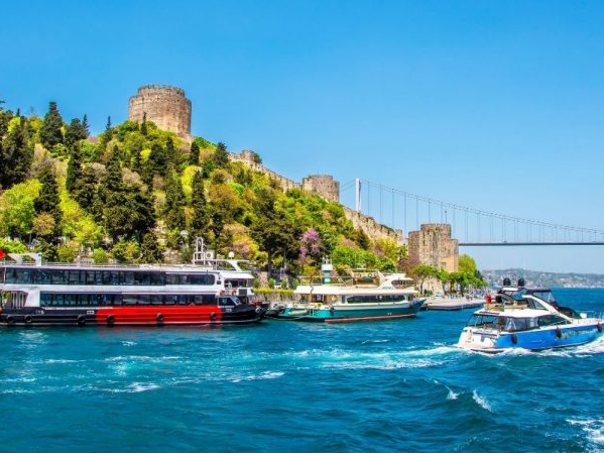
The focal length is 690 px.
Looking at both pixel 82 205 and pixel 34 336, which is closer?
pixel 34 336

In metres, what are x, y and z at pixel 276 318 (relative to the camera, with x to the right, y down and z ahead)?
(-2.33, 8.47, 63.82)

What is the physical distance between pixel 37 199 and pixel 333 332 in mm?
36397

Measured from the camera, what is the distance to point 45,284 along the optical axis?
52.1 meters

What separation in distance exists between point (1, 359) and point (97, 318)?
1843cm

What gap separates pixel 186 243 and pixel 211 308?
22.5m

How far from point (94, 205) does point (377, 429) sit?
195ft

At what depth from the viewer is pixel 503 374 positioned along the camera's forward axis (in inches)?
1322

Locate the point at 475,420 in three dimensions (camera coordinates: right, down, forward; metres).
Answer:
(6.15, 6.87, 24.52)

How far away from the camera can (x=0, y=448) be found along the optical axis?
20.2 metres

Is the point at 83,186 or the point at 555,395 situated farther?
the point at 83,186

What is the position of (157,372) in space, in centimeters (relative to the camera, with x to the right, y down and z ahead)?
(-666, 675, 3198)

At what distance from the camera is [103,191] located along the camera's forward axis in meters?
77.7

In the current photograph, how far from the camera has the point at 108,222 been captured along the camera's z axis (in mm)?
72011

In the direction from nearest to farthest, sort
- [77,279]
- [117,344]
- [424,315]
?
[117,344] < [77,279] < [424,315]

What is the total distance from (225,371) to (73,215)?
158ft

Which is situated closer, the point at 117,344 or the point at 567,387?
the point at 567,387

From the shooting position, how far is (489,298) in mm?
42926

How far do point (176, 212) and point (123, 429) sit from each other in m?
58.0

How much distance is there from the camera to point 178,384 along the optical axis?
96.4 ft

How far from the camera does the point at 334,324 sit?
201 ft

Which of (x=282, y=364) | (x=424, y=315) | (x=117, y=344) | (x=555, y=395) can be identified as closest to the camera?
(x=555, y=395)

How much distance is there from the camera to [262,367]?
3438cm
